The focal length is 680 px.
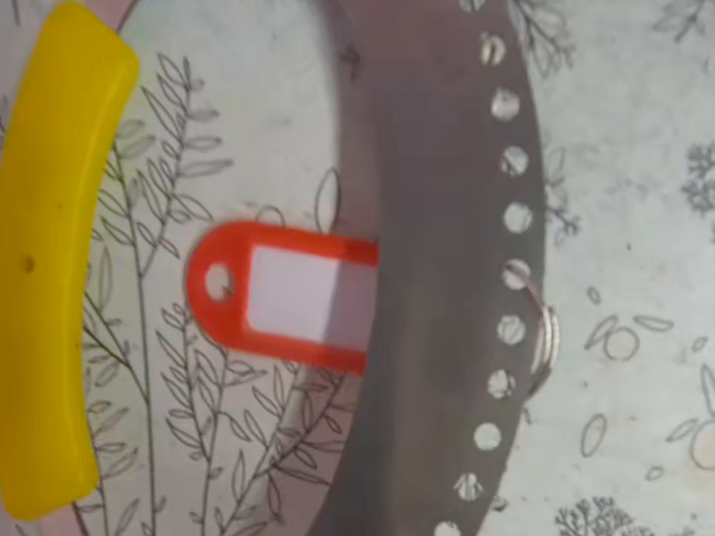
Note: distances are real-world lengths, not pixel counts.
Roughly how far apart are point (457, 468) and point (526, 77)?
0.065m

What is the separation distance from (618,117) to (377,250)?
1.83 inches

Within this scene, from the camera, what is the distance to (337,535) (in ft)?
0.412

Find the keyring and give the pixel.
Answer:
(426, 135)

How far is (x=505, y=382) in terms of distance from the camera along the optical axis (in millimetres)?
124

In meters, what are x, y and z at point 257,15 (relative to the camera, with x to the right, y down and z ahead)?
(-0.017, -0.039, 0.126)

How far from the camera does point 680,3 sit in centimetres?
12.1

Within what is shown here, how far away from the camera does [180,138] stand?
127 mm

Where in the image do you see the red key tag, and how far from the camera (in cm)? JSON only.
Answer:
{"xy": [287, 299], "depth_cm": 12.6}

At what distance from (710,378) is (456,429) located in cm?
4.8

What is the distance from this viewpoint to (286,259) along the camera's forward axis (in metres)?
0.126

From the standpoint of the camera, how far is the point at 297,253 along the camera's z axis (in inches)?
4.95

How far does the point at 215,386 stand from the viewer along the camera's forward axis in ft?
0.422

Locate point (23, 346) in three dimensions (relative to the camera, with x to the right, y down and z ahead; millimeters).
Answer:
(-58, 13, 118)

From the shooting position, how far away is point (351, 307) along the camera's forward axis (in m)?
0.125
